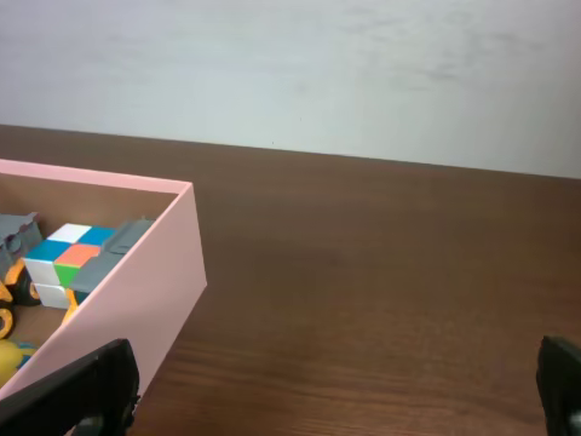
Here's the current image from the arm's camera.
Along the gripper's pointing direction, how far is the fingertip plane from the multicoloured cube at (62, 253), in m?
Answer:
0.184 m forward.
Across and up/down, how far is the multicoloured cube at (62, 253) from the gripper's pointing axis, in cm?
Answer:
It's 20.2 cm to the left and 7.7 cm down.
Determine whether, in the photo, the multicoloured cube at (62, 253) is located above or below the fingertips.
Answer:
The multicoloured cube at (62, 253) appears above the fingertips in the photo.
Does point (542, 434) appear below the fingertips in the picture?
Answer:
Yes.
